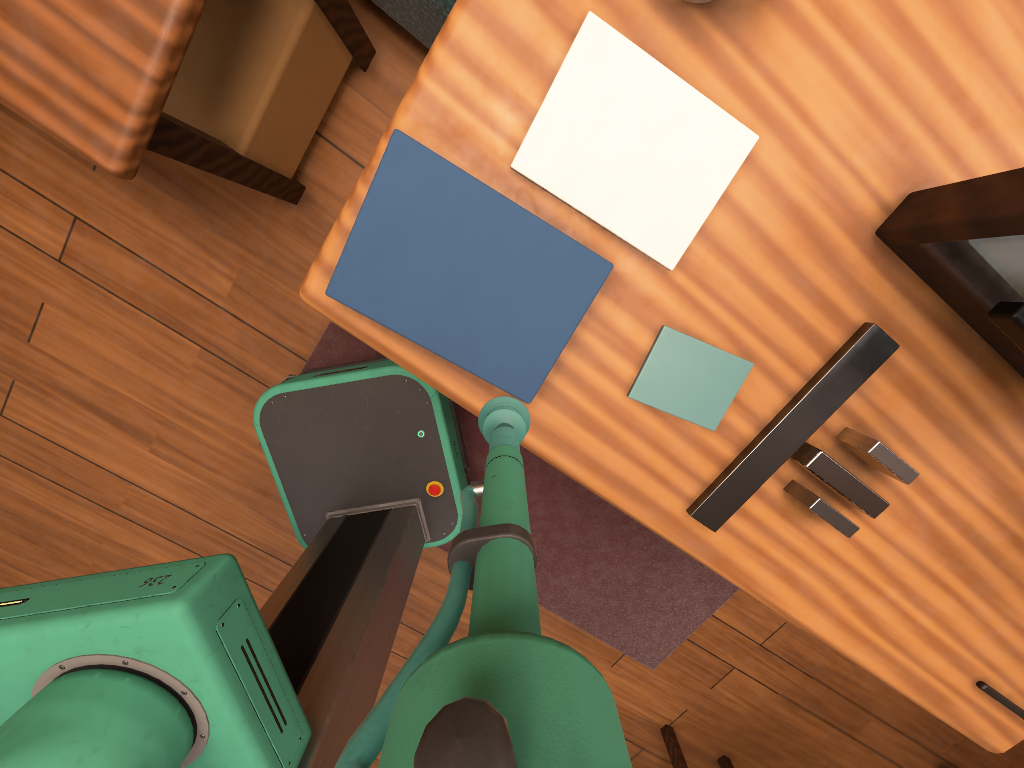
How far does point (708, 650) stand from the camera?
154.2 centimetres

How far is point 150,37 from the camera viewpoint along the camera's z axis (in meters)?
0.515

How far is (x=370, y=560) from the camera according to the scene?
808 millimetres

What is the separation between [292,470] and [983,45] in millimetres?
1370

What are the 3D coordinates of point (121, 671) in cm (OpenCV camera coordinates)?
(-37.8, 27.8, 35.4)

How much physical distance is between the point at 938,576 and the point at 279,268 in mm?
1605

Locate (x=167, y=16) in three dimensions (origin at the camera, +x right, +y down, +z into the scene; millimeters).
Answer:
(-480, -512, 510)

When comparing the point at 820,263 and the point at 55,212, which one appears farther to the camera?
the point at 55,212

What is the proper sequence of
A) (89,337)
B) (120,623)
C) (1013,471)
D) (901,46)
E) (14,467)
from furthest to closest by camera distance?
(14,467)
(89,337)
(1013,471)
(901,46)
(120,623)

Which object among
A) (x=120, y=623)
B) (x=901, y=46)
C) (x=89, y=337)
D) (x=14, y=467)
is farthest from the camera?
(x=14, y=467)

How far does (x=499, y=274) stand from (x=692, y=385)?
28.1 cm

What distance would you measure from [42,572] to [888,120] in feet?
8.540

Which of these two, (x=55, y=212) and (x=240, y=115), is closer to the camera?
(x=240, y=115)

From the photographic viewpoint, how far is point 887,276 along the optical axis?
443 mm

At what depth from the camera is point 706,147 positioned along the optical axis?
39.6cm

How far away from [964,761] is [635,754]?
159.8 cm

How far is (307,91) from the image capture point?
858 millimetres

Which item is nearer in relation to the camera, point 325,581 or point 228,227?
point 325,581

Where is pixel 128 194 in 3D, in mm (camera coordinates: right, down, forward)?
(-1101, -544, 1050)

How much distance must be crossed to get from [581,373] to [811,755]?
254.0 centimetres

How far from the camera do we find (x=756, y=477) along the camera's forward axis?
49.7 centimetres

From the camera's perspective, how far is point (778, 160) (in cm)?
40.7

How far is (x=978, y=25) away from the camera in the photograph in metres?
0.377
